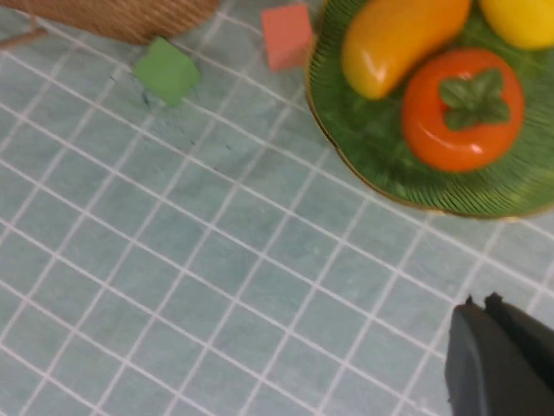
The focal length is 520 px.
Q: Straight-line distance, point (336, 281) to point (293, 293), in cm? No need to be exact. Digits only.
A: 3
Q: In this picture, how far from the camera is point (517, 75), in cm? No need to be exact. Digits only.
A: 41
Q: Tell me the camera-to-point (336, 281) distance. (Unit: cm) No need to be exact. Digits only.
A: 40
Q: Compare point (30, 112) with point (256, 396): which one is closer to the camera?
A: point (256, 396)
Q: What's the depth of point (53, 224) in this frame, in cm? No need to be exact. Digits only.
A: 43
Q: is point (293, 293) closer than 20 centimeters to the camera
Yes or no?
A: No.
